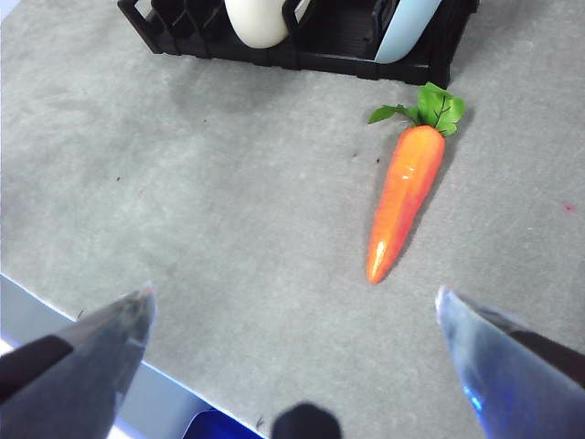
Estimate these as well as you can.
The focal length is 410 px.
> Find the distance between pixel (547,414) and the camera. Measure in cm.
Its depth is about 8.6 cm.
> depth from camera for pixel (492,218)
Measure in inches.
It's about 13.7 in away.
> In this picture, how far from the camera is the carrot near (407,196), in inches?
I'd say 13.4 in.
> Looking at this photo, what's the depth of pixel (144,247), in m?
Depth: 0.421 m.
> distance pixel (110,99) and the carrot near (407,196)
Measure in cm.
Somewhere around 42.5 cm.
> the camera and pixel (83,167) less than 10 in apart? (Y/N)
N
